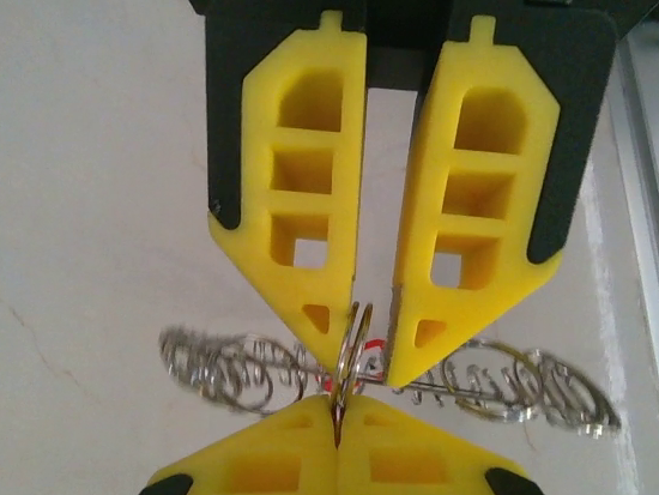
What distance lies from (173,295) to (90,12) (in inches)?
9.81

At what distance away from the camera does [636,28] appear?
0.932 ft

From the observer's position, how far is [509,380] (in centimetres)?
25.2

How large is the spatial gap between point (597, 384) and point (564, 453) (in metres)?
0.040

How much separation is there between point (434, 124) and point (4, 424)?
354mm

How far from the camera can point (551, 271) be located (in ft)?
0.259

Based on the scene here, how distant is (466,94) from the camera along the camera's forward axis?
0.075 metres

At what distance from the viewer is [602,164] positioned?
270 millimetres

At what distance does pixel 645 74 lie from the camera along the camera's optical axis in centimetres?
27.7

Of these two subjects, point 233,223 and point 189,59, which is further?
point 189,59

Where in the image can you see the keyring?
(357, 340)

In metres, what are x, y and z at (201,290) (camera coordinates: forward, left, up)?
(0.301, 0.081, -0.028)

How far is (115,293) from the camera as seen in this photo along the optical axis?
1.028ft

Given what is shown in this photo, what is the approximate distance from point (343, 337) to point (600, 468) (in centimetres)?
22.3

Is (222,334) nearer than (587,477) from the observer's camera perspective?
No

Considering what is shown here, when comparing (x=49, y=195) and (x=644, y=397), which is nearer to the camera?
(x=644, y=397)

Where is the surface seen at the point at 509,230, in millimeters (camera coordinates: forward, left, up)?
(78, -30, 3)

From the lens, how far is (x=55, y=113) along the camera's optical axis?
0.359m
